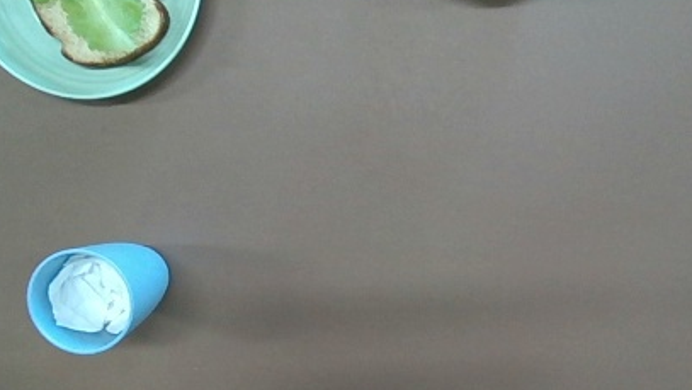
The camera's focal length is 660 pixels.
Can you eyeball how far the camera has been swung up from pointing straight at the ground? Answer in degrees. 8
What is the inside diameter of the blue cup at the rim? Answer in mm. 72
